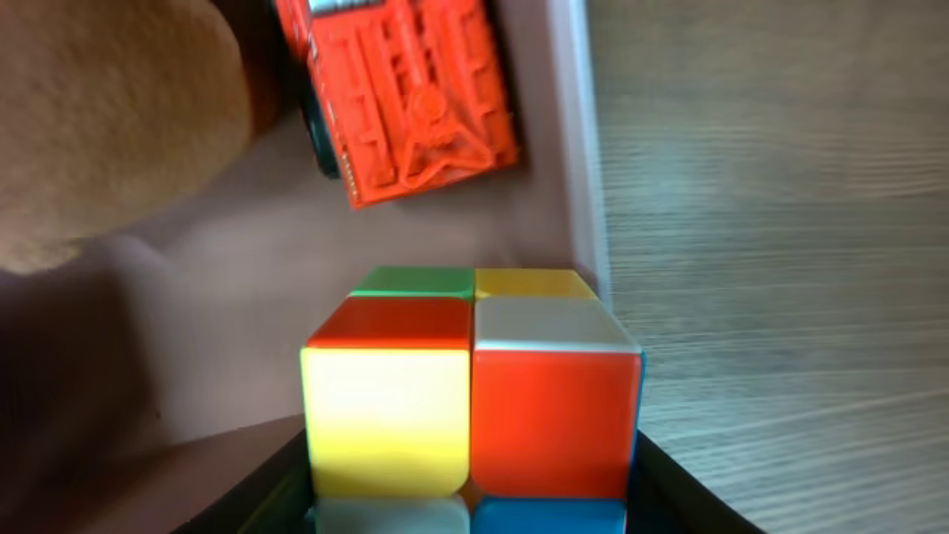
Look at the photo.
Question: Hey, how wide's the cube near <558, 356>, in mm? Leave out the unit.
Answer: 26

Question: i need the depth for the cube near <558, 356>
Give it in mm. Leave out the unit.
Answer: 74

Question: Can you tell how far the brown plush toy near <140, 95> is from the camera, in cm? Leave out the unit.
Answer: 10.8

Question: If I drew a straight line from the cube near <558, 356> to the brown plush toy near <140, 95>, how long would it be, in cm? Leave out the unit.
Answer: 10.8

